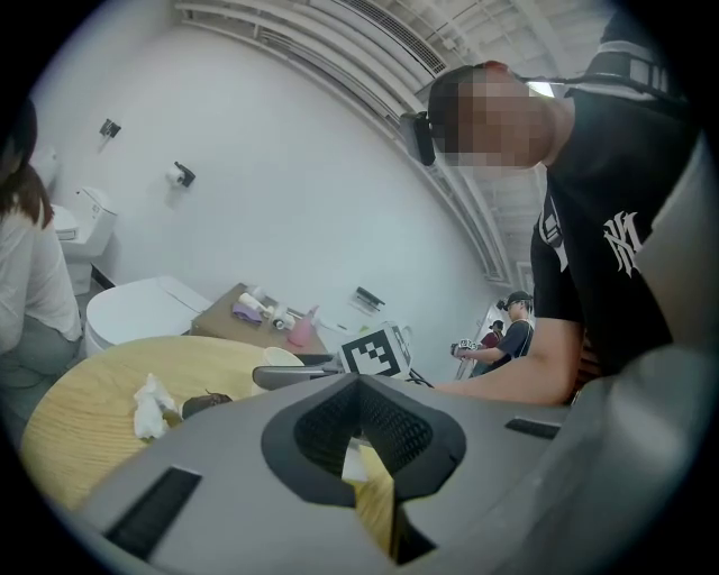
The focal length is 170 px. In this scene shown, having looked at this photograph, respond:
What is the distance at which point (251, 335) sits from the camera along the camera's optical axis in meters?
0.527

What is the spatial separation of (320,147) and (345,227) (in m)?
0.638

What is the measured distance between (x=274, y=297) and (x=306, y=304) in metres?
0.230

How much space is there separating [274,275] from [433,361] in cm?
214.3

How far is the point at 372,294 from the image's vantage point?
138.0cm

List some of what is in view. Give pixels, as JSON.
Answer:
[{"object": "tissue", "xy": [149, 404]}]

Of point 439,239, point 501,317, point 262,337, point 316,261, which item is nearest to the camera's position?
point 262,337

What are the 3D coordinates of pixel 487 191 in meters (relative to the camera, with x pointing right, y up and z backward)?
(1.383, 1.040, -1.427)

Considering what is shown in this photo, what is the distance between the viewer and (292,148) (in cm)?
94.5

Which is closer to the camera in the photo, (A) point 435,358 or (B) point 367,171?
(B) point 367,171

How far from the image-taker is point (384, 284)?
150.5 centimetres

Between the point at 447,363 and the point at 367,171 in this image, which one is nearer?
the point at 367,171

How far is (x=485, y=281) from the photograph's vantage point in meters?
2.478

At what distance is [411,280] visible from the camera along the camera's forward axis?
64.72 inches

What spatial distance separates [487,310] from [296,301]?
3.229 meters

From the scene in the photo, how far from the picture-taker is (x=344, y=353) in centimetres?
18.2

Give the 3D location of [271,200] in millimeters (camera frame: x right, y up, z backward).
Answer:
(-564, 572, -970)

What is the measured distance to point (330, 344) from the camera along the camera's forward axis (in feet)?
3.635
